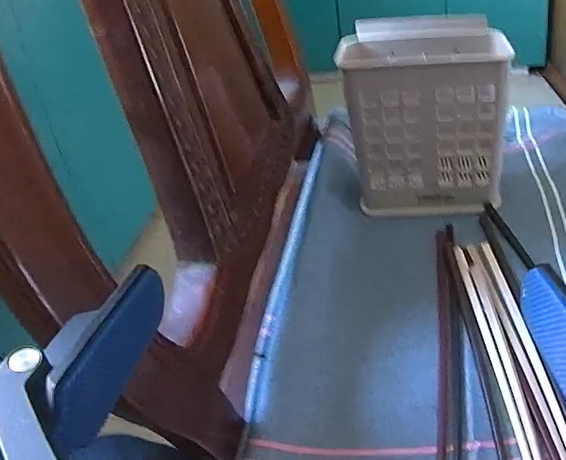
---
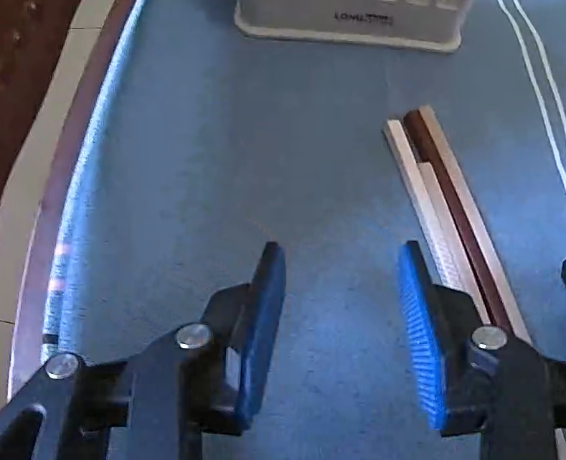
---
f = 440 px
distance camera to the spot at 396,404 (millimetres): 141
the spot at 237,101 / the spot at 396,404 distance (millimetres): 143
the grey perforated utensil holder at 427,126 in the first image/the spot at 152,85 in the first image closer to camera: spot at 152,85 in the first image
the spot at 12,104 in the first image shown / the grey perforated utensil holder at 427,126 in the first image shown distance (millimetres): 304
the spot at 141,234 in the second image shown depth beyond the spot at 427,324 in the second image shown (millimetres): 69
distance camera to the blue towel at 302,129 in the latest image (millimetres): 190
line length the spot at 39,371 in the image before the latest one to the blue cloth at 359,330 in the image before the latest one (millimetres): 260
